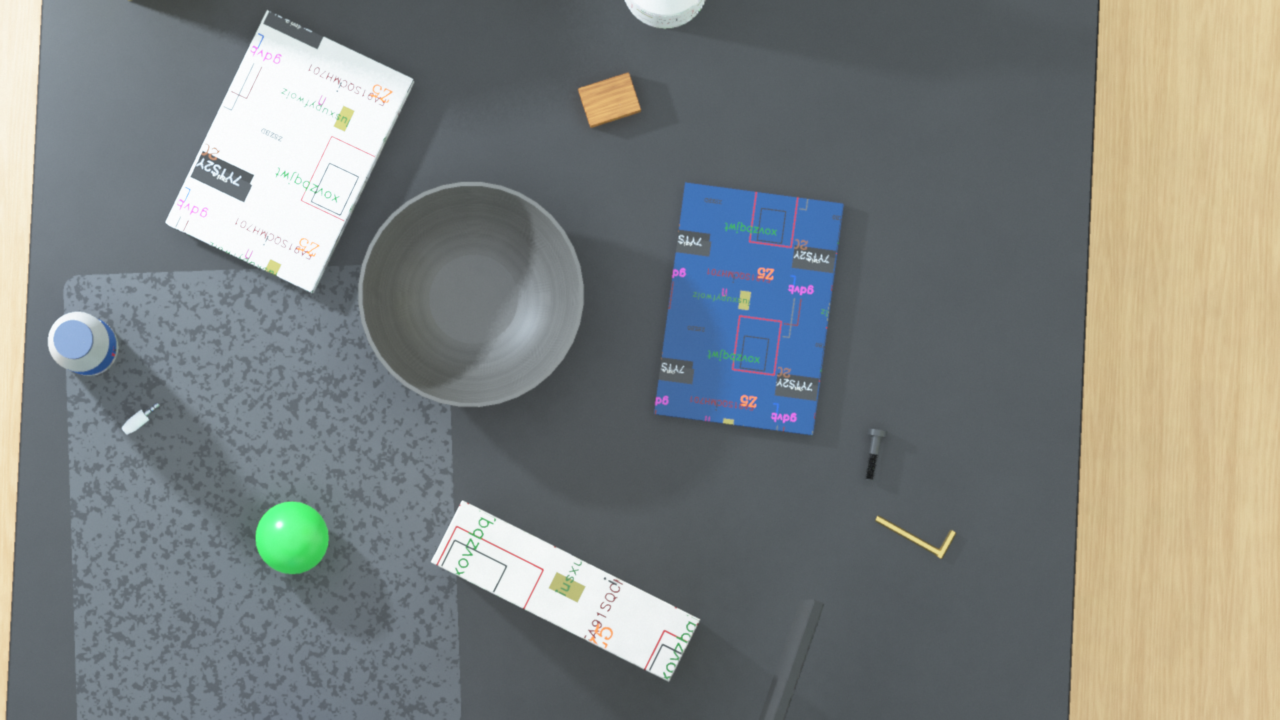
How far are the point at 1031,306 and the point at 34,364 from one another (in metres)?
0.789

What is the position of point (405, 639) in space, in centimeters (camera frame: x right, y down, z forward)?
(-18.5, 22.0, 459.4)

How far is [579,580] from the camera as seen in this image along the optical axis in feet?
14.081

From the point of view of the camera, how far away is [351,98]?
4.586 meters

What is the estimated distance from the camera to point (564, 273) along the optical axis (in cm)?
456.9

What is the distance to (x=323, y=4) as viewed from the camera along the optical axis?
15.142 feet

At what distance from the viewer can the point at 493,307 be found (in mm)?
4601

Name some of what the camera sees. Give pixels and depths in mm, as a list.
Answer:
- ball (292, 537): 4541 mm
- book (290, 151): 4584 mm

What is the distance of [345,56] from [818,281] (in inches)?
16.23

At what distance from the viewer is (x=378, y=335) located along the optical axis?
455.6 centimetres

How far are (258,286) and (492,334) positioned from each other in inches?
7.44

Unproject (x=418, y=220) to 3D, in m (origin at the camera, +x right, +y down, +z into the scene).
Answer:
(-0.174, -0.109, 4.572)

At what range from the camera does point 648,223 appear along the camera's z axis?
4608mm

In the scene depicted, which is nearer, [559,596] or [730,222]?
[559,596]

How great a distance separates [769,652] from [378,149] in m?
0.502

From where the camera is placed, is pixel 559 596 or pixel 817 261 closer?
pixel 559 596

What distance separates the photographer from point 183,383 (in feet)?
15.100
